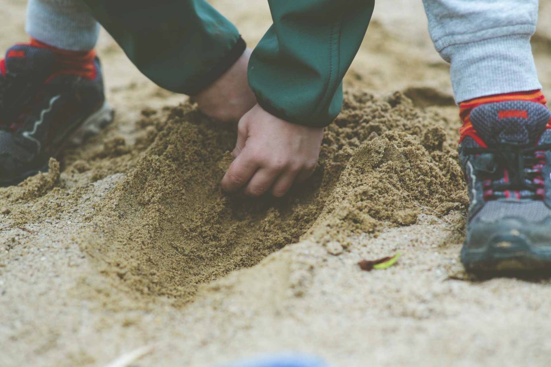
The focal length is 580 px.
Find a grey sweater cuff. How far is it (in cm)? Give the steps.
Pixel: (492, 67)
Opposite edges: (450, 70), (533, 62)
Size in the image = sqrt((533 - 450)^2 + (70 - 62)^2) = 83 px
Real size: about 7.0 cm
Distance = focal length * real size / size in the image = 580 * 7.0 / 83 = 48.9 cm
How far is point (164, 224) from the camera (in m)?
0.555
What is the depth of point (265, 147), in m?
0.552
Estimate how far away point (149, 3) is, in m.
0.544
